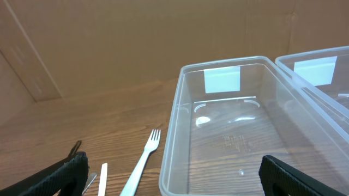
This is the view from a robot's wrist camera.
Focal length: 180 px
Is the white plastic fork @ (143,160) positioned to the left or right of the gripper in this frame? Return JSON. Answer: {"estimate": "left"}
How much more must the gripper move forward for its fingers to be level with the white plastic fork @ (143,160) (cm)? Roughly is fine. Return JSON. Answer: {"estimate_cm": 16}
